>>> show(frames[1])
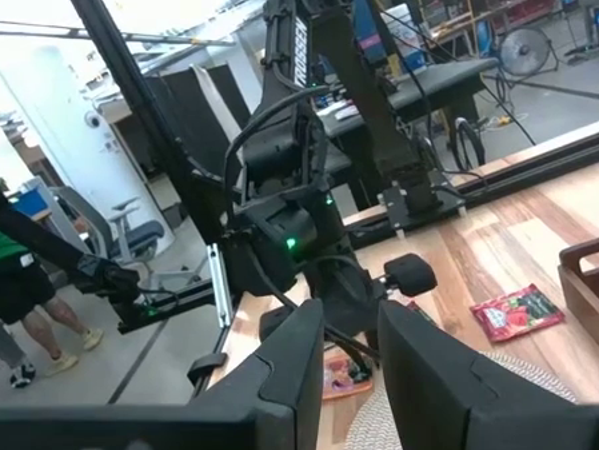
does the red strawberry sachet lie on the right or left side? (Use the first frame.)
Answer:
right
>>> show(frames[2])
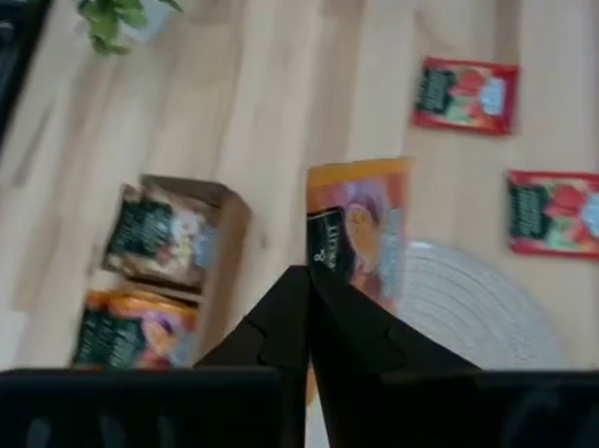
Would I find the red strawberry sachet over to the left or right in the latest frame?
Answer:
right
